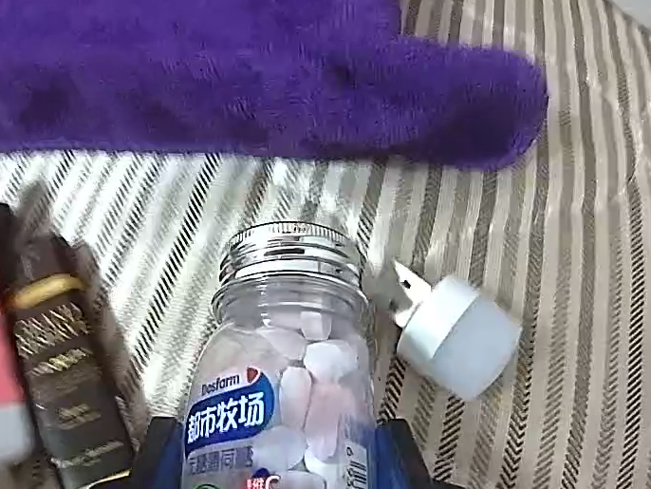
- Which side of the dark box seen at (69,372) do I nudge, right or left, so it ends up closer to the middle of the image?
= left
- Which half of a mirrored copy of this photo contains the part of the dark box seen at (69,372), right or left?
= right
